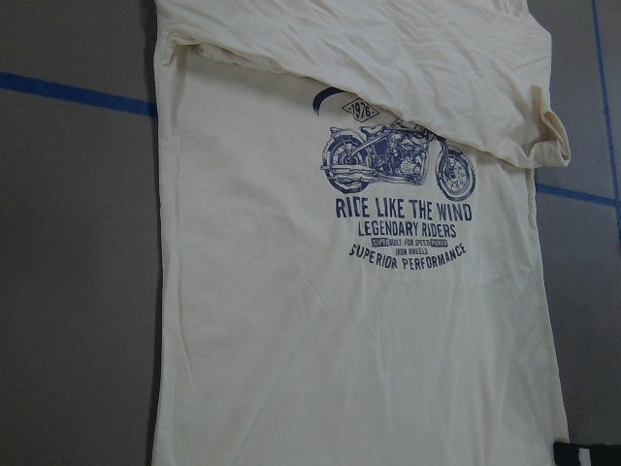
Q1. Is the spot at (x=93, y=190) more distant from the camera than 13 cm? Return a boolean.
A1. True

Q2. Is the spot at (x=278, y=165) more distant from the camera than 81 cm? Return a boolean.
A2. False

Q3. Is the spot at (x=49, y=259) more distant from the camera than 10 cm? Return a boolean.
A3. True

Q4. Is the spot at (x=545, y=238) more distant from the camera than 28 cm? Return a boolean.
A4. True

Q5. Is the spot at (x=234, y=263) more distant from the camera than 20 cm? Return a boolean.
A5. True

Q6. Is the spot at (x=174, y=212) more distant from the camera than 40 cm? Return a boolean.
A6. False

